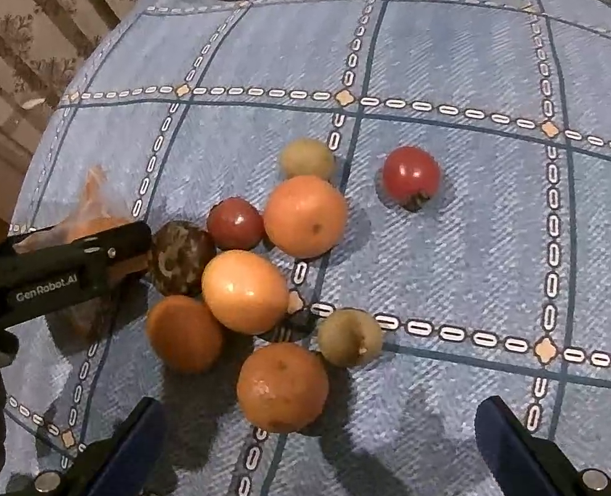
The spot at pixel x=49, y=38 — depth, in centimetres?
about 57.0 centimetres
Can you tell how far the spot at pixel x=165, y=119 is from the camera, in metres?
about 0.258 metres
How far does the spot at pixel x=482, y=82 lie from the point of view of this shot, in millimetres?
about 206 millimetres
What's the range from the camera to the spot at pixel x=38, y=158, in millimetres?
about 284 millimetres
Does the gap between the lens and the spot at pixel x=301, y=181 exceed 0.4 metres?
no
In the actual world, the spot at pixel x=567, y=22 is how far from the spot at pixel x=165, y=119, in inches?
about 12.7 inches
